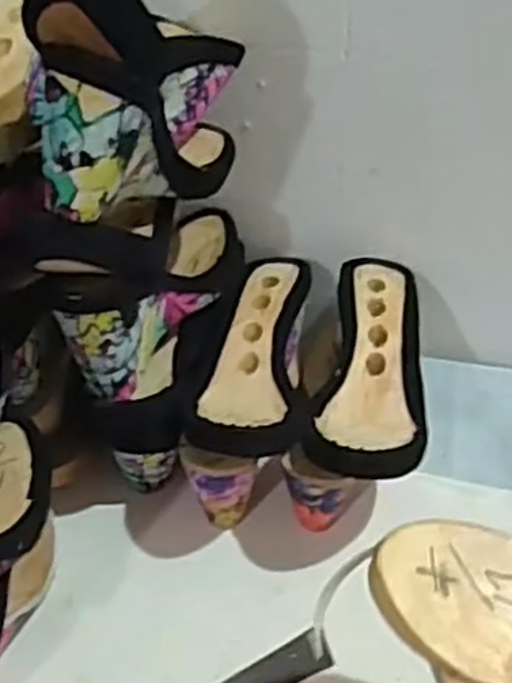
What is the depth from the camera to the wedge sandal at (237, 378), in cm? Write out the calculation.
Edge pixels: (256, 261), (230, 528)
Physical size parallel to the image plane ≈ 21.6 cm
Apparent size = √((256 − 230)² + (528 − 261)²) = 268 px
Focal length ≈ 900 px
Distance from the camera = focal length × physical size ÷ apparent size = 900 × 21.6 ÷ 268 = 72.5 cm
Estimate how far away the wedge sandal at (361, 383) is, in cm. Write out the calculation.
Edge pixels: (404, 266), (323, 531)
Physical size parallel to the image plane ≈ 21.6 cm
Apparent size = √((404 − 323)² + (531 − 266)²) = 277 px
Distance from the camera = focal length × physical size ÷ apparent size = 900 × 21.6 ÷ 277 = 70.2 cm
